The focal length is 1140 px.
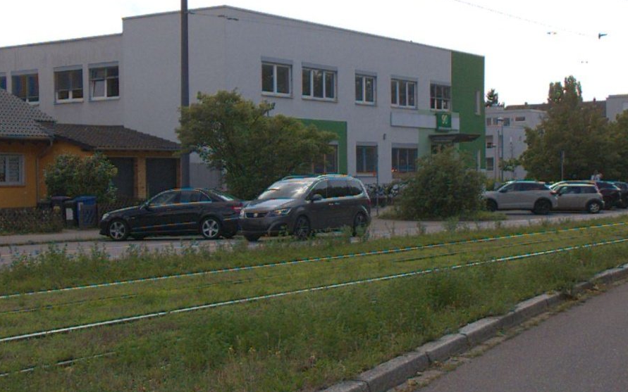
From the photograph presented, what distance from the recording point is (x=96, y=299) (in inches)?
546

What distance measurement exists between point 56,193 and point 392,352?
33085 millimetres

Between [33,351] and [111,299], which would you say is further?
[111,299]

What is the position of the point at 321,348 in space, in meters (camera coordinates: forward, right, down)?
(9.07, 0.06, 1.16)

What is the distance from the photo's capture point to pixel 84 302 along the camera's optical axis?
13.7 meters

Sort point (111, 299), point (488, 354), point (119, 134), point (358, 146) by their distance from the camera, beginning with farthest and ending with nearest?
1. point (358, 146)
2. point (119, 134)
3. point (111, 299)
4. point (488, 354)

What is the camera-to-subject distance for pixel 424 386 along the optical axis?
319 inches

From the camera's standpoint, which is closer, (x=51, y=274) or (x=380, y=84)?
(x=51, y=274)

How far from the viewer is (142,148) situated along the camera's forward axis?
46991mm

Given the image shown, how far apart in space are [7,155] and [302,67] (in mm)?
18412

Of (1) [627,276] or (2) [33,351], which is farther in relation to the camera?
(1) [627,276]

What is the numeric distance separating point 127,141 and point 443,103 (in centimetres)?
2958

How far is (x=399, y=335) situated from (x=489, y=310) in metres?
2.00

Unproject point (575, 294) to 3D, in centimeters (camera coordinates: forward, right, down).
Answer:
(1384, 312, 112)

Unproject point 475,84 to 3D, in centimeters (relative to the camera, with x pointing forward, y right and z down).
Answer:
(7663, 1075, -713)

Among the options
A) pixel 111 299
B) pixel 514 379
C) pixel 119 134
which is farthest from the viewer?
pixel 119 134

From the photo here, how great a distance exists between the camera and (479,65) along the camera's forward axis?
253 ft

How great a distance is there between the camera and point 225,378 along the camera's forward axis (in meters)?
7.91

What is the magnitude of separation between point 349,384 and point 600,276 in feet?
27.7

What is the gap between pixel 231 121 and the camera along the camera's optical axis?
37.3 m

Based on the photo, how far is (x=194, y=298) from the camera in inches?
565

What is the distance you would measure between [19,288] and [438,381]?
883 centimetres

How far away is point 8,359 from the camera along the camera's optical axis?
9.55 meters
